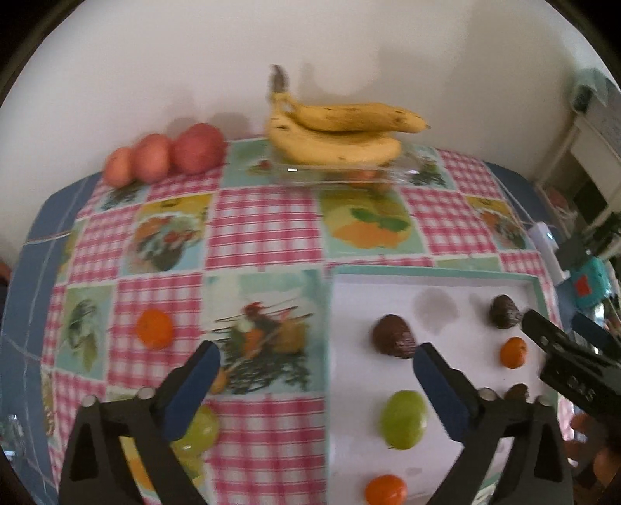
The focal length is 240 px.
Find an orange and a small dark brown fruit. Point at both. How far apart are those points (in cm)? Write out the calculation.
Orange: pixel (154, 326), depth ≈ 17.0 cm
Small dark brown fruit: pixel (391, 335), depth ≈ 17.9 cm
Offset across the image ≈ 20.1 cm
Depth offset = 17.9 − 17.0 = 0.9 cm
Straight-line distance = √(offset across the image² + depth offset²) = √(20.1² + 0.9²) = 20.1 cm
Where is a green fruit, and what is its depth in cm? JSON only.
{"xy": [404, 414], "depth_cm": 14.5}
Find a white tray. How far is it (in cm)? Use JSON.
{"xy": [363, 377], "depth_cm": 18.8}
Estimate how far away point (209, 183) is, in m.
0.289
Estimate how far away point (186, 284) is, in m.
0.218
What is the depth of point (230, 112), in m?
0.302
